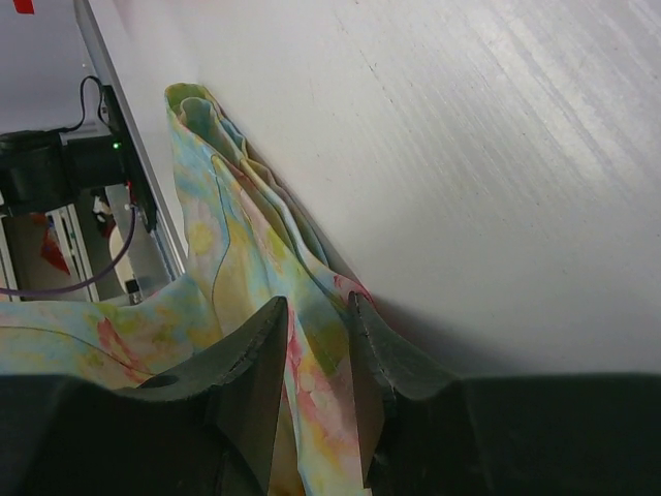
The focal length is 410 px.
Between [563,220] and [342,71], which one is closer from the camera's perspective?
[563,220]

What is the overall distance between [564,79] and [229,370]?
3.18 inches

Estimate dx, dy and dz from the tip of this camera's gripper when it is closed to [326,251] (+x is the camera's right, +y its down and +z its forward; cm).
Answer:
(0.3, -1.9, 0.2)

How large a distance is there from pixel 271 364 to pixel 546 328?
0.067 meters

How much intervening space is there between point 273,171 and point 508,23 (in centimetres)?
11.1

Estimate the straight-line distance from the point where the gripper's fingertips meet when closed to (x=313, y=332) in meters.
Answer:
0.012

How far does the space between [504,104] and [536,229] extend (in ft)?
0.082

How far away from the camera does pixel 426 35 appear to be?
8.8cm

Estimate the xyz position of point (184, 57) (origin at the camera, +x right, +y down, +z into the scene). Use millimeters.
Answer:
(-81, -106, 221)

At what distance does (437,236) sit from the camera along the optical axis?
0.102m

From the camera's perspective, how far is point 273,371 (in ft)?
0.369

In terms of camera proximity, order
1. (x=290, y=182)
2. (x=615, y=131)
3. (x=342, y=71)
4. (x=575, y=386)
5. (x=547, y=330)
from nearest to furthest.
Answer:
1. (x=575, y=386)
2. (x=615, y=131)
3. (x=547, y=330)
4. (x=342, y=71)
5. (x=290, y=182)

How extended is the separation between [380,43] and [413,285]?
6.3 cm

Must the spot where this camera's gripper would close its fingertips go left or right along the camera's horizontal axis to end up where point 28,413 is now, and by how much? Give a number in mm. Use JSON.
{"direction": "left", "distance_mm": 19}

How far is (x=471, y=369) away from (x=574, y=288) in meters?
0.039

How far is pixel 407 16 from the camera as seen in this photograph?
90mm

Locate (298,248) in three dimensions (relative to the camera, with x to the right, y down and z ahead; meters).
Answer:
(-0.013, -0.001, 0.156)

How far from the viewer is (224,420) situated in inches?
2.58

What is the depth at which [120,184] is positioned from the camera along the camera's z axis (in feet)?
1.709

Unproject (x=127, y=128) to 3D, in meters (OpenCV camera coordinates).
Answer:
(-0.227, -0.136, 0.449)

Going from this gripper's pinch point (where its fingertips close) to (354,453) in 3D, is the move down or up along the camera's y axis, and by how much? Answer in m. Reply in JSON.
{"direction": "down", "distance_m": 0.055}

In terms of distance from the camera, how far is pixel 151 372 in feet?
0.741

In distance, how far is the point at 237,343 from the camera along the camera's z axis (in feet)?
0.319

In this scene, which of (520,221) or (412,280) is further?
(412,280)

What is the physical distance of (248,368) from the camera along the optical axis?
8.3cm

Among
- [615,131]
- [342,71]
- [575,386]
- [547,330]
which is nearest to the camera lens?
[575,386]

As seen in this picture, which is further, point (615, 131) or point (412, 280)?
point (412, 280)
